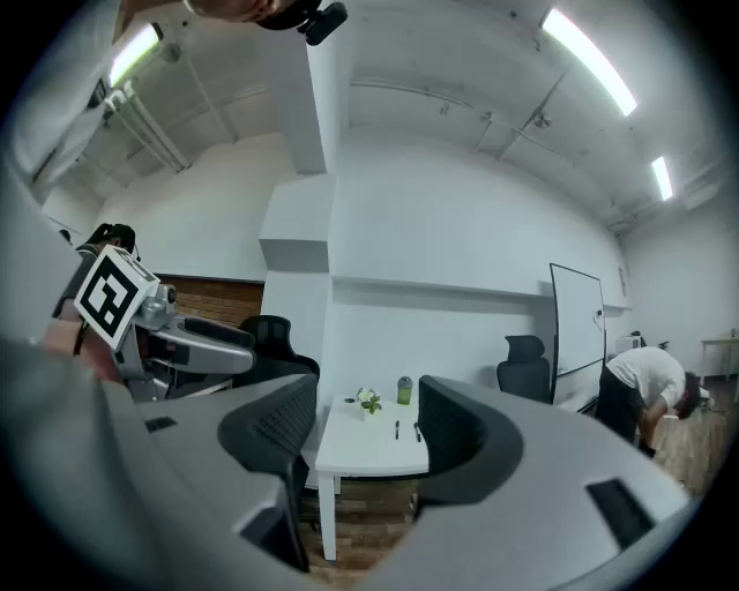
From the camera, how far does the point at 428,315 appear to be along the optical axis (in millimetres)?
1167

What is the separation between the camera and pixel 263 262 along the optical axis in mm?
1032

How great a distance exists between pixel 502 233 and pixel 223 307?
2260mm

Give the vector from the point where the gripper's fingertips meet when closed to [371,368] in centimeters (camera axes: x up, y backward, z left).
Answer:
(-44.9, -97.2, -2.1)

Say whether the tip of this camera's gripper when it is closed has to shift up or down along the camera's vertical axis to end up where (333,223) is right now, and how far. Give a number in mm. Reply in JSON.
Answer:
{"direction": "up", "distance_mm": 458}

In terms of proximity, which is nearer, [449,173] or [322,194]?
[322,194]

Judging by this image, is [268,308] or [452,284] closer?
[268,308]

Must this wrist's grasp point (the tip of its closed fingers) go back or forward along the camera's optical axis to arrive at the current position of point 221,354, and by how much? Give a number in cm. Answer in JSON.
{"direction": "forward", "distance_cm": 2.4}

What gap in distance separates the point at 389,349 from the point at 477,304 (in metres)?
0.755

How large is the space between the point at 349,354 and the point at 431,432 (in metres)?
1.083

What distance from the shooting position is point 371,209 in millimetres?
1122

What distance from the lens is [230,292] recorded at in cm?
109.5

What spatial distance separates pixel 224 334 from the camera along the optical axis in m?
0.189

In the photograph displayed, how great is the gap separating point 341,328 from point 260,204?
110.2 centimetres

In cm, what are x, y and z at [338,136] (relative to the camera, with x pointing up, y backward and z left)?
(129.7, -116.0, 25.2)

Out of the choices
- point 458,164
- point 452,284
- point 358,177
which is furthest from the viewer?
point 458,164

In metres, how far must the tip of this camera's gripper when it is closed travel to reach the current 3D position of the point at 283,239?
0.932

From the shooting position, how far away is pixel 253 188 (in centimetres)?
113.9

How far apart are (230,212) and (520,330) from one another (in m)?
2.564

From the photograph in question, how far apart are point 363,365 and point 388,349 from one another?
197 mm

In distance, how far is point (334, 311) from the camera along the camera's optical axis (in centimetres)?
113.5

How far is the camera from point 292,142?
754 millimetres

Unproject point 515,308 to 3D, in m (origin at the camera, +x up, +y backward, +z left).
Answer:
(-0.144, -1.223, -1.246)

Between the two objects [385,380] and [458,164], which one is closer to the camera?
[385,380]

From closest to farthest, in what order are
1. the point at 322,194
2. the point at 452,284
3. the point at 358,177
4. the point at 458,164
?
the point at 322,194 < the point at 452,284 < the point at 358,177 < the point at 458,164

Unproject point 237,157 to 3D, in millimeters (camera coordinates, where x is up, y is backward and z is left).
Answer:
(1318, -1203, 1290)

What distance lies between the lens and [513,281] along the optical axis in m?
1.098
